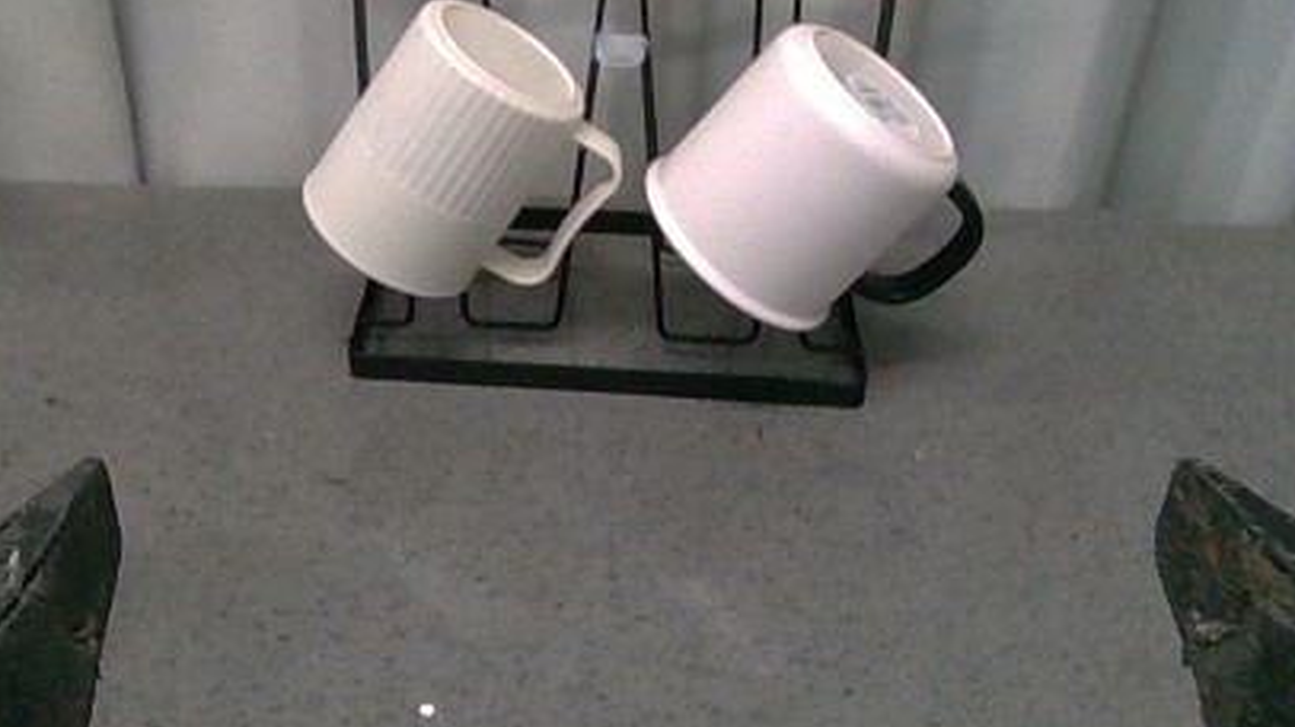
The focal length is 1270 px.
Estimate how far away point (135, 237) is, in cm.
66.4
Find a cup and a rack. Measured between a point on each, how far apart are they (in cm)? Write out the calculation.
Cup: at (467, 116), depth ≈ 47.4 cm
Rack: at (623, 320), depth ≈ 59.7 cm
Difference in the image plane ≈ 11.1 cm
Depth difference = 59.7 - 47.4 = 12.3 cm
Total distance = √(difference in the image plane² + depth difference²) = √(11.1² + 12.3²) = 16.6 cm
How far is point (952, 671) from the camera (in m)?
0.426
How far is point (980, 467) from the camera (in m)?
0.513
